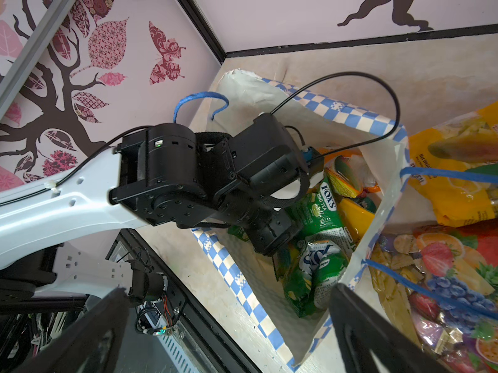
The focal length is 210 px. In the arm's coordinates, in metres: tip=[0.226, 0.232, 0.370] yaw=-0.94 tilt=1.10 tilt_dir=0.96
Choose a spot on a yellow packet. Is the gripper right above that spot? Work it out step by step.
Yellow packet: pixel (476, 144)
Spot straight below the gripper: (321, 305)
Error right in the image: about 0.227 m
Error up in the image: about 0.175 m
Image right, in the arm's axes = (cos(yaw), sin(yaw)) = (cos(-0.94), sin(-0.94)) = (0.590, -0.808)
Image up, in the arm's axes = (-sin(yaw), cos(yaw)) = (0.808, 0.590)
Move = error right * image right + error up * image up = 0.227 * (0.590, -0.808) + 0.175 * (0.808, 0.590) = (0.275, -0.080) m
New position = tip + move = (0.226, 0.232) + (0.275, -0.080) = (0.501, 0.152) m
Length of the move = sqrt(0.275^2 + (-0.080)^2) = 0.286 m
Lined up (within 0.02 m)? 0.286 >= 0.02, so no
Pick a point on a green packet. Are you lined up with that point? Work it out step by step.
Green packet: pixel (312, 210)
Spot straight below the gripper: (321, 305)
Error right in the image: about 0.007 m (measured parallel to the ground, though from here the point appears left of the landing spot)
Error up in the image: about 0.122 m
Image right, in the arm's axes = (cos(yaw), sin(yaw)) = (cos(-0.94), sin(-0.94)) = (0.590, -0.808)
Image up, in the arm's axes = (-sin(yaw), cos(yaw)) = (0.808, 0.590)
Move = error right * image right + error up * image up = 0.007 * (0.590, -0.808) + 0.122 * (0.808, 0.590) = (0.103, 0.066) m
New position = tip + move = (0.226, 0.232) + (0.103, 0.066) = (0.329, 0.298) m
Length of the move = sqrt(0.103^2 + 0.066^2) = 0.122 m
Lined up (within 0.02 m)? 0.122 >= 0.02, so no
